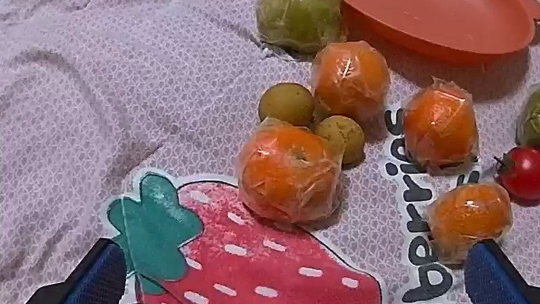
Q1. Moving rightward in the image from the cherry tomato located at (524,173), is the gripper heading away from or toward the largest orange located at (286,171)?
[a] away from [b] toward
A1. a

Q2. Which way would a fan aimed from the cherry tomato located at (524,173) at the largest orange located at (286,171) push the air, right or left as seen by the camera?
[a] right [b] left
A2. b

